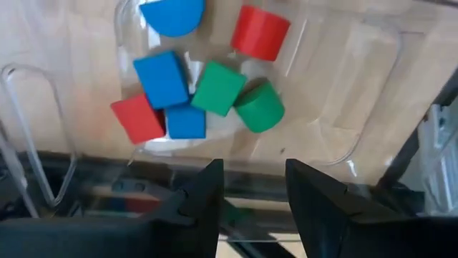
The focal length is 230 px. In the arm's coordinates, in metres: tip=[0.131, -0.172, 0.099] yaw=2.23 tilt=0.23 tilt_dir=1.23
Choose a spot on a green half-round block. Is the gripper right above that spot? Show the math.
Green half-round block: at (260, 108)
Going straight down, the gripper lands at: (231, 102)
Gap right in the picture ≈ 0.023 m
Gap up in the picture ≈ -0.008 m
Picture right, in the arm's axes = (cos(yaw), sin(yaw)) = (cos(2.23), sin(2.23)) = (-0.612, 0.790)
Picture up, in the arm's axes = (-sin(yaw), cos(yaw)) = (-0.790, -0.612)
Move = gap right × picture right + gap up × picture up = 0.023 × (-0.612, 0.790) + (-0.008) × (-0.790, -0.612) = (-0.008, 0.023) m
Goal = tip + move = (0.131, -0.172) + (-0.008, 0.023) = (0.123, -0.149) m
Length of the move = √((-0.008)² + 0.023²) = 0.024 m
Lined up (within 0.02 m)? 0.024 ≥ 0.02, so no
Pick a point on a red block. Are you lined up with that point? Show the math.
Red block: at (142, 120)
Going straight down, the gripper lands at: (231, 102)
Gap right in the picture ≈ -0.070 m
Gap up in the picture ≈ -0.012 m
Picture right, in the arm's axes = (cos(yaw), sin(yaw)) = (cos(2.23), sin(2.23)) = (-0.612, 0.790)
Picture up, in the arm's axes = (-sin(yaw), cos(yaw)) = (-0.790, -0.612)
Move = gap right × picture right + gap up × picture up = -0.070 × (-0.612, 0.790) + (-0.012) × (-0.790, -0.612) = (0.052, -0.048) m
Goal = tip + move = (0.131, -0.172) + (0.052, -0.048) = (0.183, -0.220) m
Length of the move = √(0.052² + (-0.048)²) = 0.071 m
Lined up (within 0.02 m)? 0.071 ≥ 0.02, so no
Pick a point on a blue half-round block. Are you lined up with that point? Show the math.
Blue half-round block: at (172, 16)
Going straight down, the gripper lands at: (231, 102)
Gap right in the picture ≈ -0.036 m
Gap up in the picture ≈ 0.061 m
Picture right, in the arm's axes = (cos(yaw), sin(yaw)) = (cos(2.23), sin(2.23)) = (-0.612, 0.790)
Picture up, in the arm's axes = (-sin(yaw), cos(yaw)) = (-0.790, -0.612)
Move = gap right × picture right + gap up × picture up = -0.036 × (-0.612, 0.790) + 0.061 × (-0.790, -0.612) = (-0.026, -0.066) m
Goal = tip + move = (0.131, -0.172) + (-0.026, -0.066) = (0.105, -0.238) m
Length of the move = √((-0.026)² + (-0.066)²) = 0.071 m
Lined up (within 0.02 m)? 0.071 ≥ 0.02, so no
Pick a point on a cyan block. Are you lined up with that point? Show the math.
Cyan block: at (158, 68)
Going straight down, the gripper lands at: (231, 102)
Gap right in the picture ≈ -0.050 m
Gap up in the picture ≈ 0.029 m
Picture right, in the arm's axes = (cos(yaw), sin(yaw)) = (cos(2.23), sin(2.23)) = (-0.612, 0.790)
Picture up, in the arm's axes = (-sin(yaw), cos(yaw)) = (-0.790, -0.612)
Move = gap right × picture right + gap up × picture up = -0.050 × (-0.612, 0.790) + 0.029 × (-0.790, -0.612) = (0.008, -0.057) m
Goal = tip + move = (0.131, -0.172) + (0.008, -0.057) = (0.139, -0.229) m
Length of the move = √(0.008² + (-0.057)²) = 0.058 m
Lined up (within 0.02 m)? 0.058 ≥ 0.02, so no
